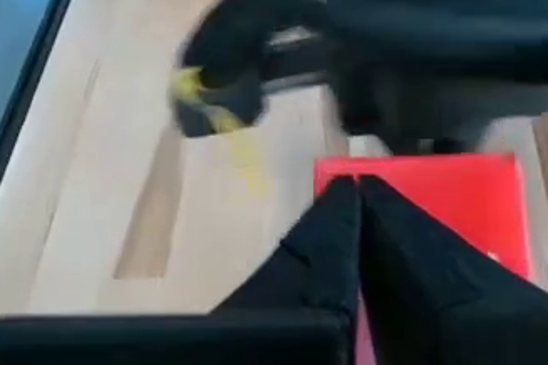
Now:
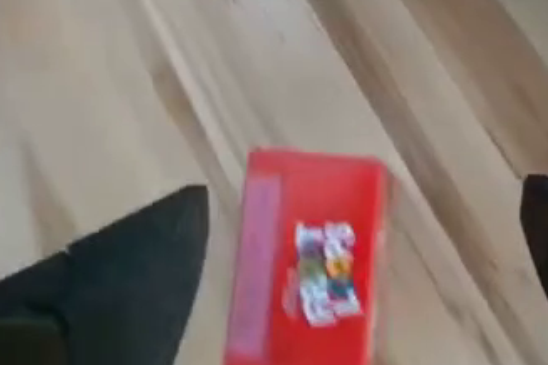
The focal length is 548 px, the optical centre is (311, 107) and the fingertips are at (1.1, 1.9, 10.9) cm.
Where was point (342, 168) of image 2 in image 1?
[469, 162]
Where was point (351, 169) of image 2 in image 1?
[478, 164]
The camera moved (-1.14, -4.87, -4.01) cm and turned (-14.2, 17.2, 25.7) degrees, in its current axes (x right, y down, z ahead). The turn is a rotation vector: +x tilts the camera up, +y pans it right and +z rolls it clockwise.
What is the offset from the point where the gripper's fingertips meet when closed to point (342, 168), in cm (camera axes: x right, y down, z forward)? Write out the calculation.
Same point in image 1: (469, 162)
Lens distortion: small
Corrected for the turn = (469, 162) rotated by (14.2, -17.2, -25.7) degrees = (284, -7)
Parallax in y = -7 - 168 = -175 px
Pixels from centre = -7 - 107 = -114 px
Depth = (focal length × move down - pixels from centre × move ahead) / parallax = (548 × (-4.87) - (-114) × (-4.01)) / (-175) = (-2668.76 - 457.14) / (-175) = -3125.9 / (-175) = 17.9 cm
Right of the camera = (x - centre x) × depth / focal length = (342 - 311) × 17.9 / 548 = 1.0 cm
Down from the camera = (y - centre y) × depth / focal length = (168 - 107) × 17.9 / 548 = 2.0 cm
Offset = (right, down, depth) - fingertips = (1.0, 2.0, 17.9) - (1.1, 1.9, 10.9) = (-0.1, 0.1, 7.0) cm
Is that point where the fingertips would close? no
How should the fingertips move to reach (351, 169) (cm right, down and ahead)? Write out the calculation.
Same point in image 1: (478, 164)
Lens distortion: small
Corrected for the turn = (478, 164) rotated by (14.2, -17.2, -25.7) degrees = (292, -9)
Parallax in y = -9 - 169 = -178 px
Pixels from centre = -9 - 107 = -116 px
Depth = (focal length × move down - pixels from centre × move ahead) / parallax = (548 × (-4.87) - (-116) × (-4.01)) / (-178) = (-2668.76 - 465.16) / (-178) = -3133.92 / (-178) = 17.6 cm
Right of the camera = (x - centre x) × depth / focal length = (351 - 311) × 17.6 / 548 = 1.3 cm
Down from the camera = (y - centre y) × depth / focal length = (169 - 107) × 17.6 / 548 = 2.0 cm
Offset = (right, down, depth) - fingertips = (1.3, 2.0, 17.6) - (1.1, 1.9, 10.9) = (0.2, 0.1, 6.7) cm
Is that point where the fingertips would close? no
